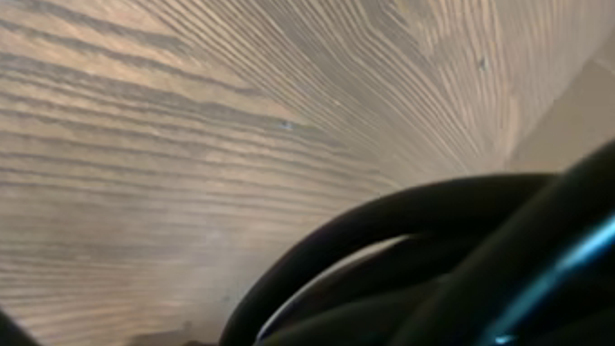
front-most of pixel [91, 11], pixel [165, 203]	pixel [91, 11]
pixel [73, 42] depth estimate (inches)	8.2
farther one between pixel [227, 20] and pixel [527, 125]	pixel [527, 125]
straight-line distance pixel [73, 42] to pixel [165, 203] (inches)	5.0
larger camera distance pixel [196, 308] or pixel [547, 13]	pixel [547, 13]
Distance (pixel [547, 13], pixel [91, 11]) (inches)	20.6
